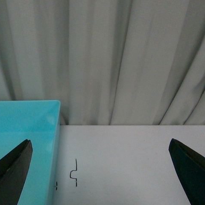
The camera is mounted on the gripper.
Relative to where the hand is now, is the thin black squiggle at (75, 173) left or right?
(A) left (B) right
(A) left
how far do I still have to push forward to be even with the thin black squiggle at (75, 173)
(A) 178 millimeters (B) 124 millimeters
(A) 178 millimeters
